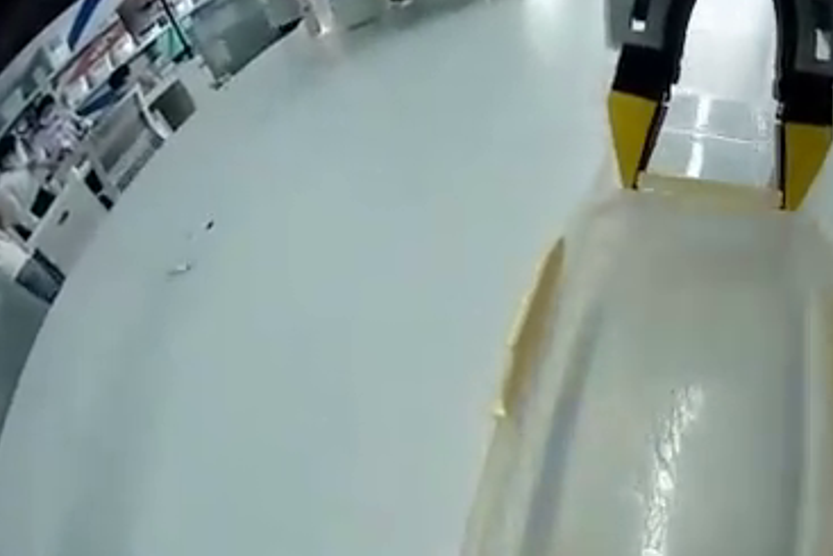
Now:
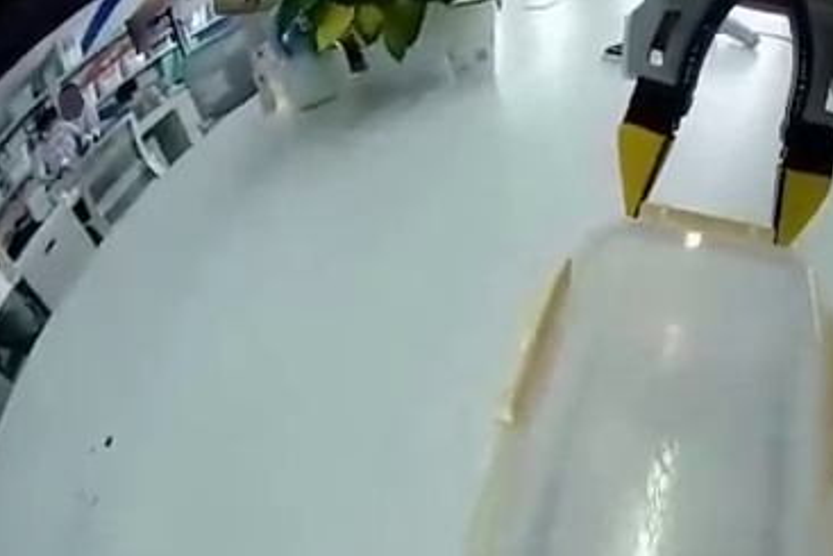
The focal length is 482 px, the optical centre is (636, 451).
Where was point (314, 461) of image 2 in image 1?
[431, 166]
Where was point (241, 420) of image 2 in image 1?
[359, 167]
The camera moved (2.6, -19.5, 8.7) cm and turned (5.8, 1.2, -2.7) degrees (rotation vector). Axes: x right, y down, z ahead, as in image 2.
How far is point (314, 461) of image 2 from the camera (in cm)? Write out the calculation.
Match in image 1: (431, 166)
Lens distortion: too large to triangulate
Depth by eye ≈ 22.0 cm
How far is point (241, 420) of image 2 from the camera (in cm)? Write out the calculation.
Match in image 1: (359, 167)
Lens distortion: too large to triangulate
Depth by eye ≈ 22.9 cm
